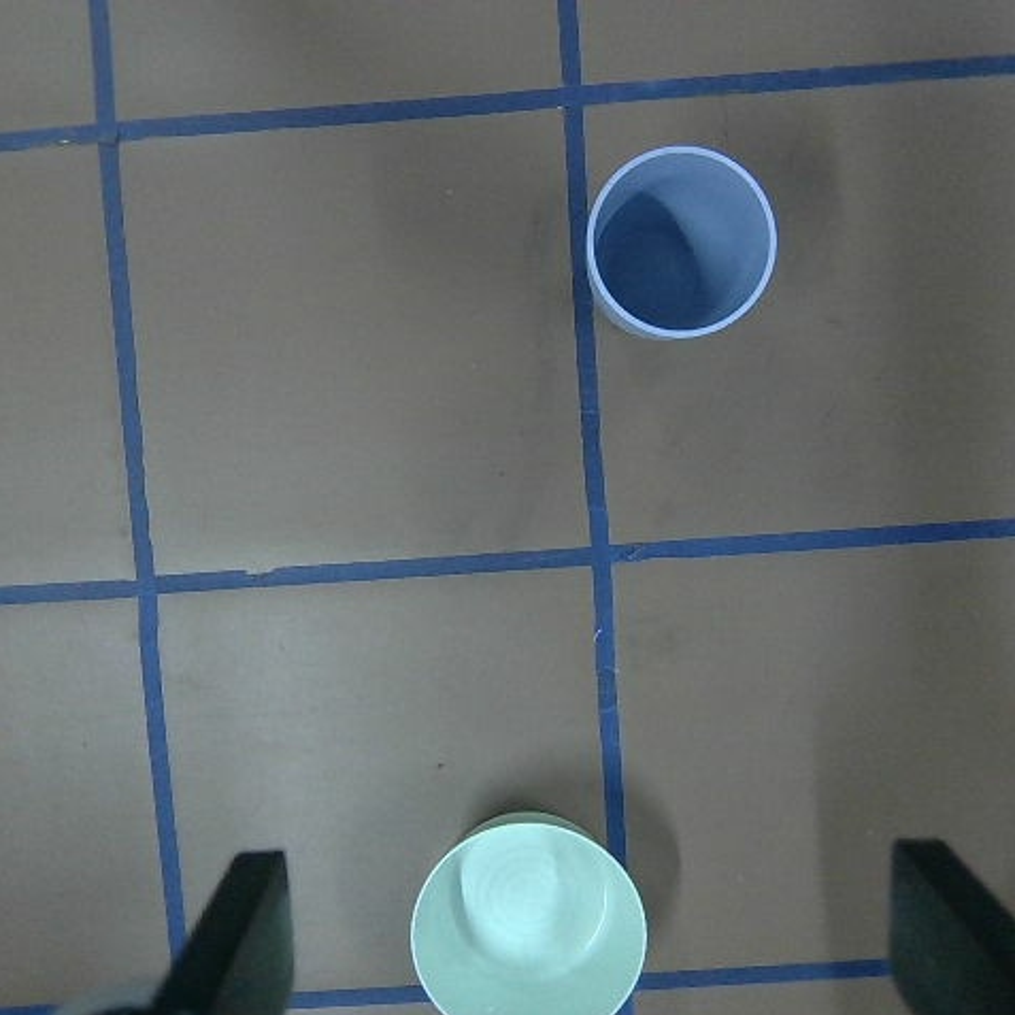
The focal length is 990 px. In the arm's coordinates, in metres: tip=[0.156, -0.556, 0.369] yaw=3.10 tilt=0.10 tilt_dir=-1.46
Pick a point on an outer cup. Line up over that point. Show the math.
Outer cup: pixel (679, 224)
Going straight down, the gripper lands at: (547, 608)
Offset right in the image: about 0.071 m
Offset up in the image: about 0.195 m
Image right, in the arm's axes = (cos(yaw), sin(yaw)) = (cos(3.10), sin(3.10)) = (-0.999, 0.042)
Image up, in the arm's axes = (-sin(yaw), cos(yaw)) = (-0.042, -0.999)
Move = offset right * image right + offset up * image up = 0.071 * (-0.999, 0.042) + 0.195 * (-0.042, -0.999) = (-0.079, -0.192) m
Target = tip + move = (0.156, -0.556) + (-0.079, -0.192) = (0.077, -0.748) m
Distance to move = sqrt((-0.079)^2 + (-0.192)^2) = 0.208 m
Lined up already (within 0.02 m)? 0.208 >= 0.02, so no
